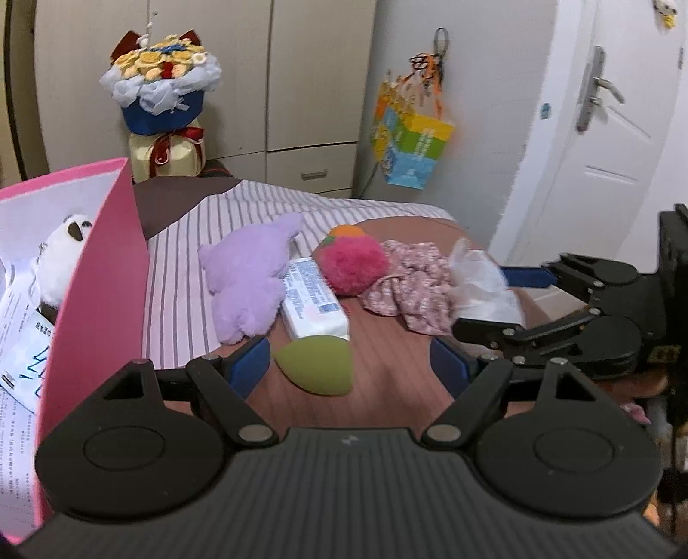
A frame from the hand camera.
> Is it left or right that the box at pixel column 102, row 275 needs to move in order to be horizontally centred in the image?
right
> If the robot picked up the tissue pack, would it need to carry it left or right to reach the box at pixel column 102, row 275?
left
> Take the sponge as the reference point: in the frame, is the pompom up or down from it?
up
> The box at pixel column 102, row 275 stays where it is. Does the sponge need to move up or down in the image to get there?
up
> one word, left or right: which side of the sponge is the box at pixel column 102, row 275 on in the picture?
left
